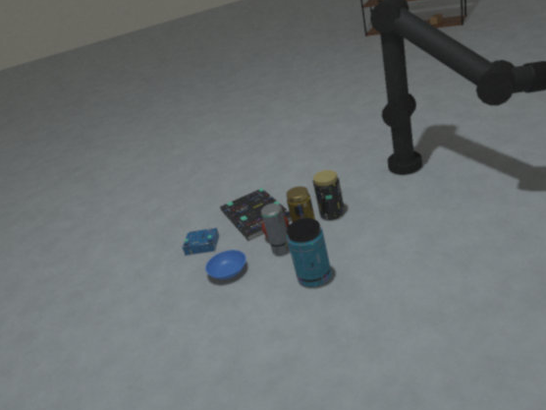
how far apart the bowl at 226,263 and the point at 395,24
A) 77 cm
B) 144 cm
A
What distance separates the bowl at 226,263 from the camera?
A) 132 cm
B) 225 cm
A
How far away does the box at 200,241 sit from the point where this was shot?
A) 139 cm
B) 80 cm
A
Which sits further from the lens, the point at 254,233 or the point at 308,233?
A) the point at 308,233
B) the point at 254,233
B
